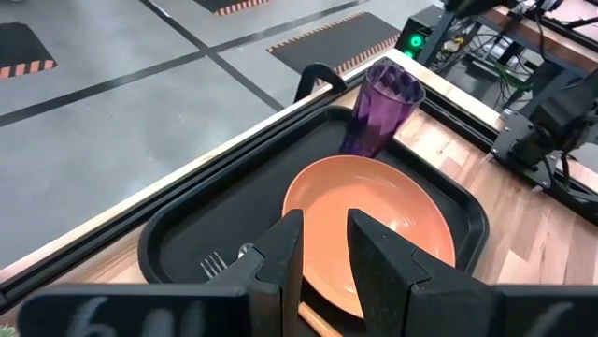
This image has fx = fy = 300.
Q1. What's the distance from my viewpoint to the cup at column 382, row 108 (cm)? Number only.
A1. 43

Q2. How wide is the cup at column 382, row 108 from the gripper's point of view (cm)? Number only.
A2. 7

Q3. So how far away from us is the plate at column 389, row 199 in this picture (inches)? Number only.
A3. 19

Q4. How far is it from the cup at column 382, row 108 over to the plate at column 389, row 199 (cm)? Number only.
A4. 15

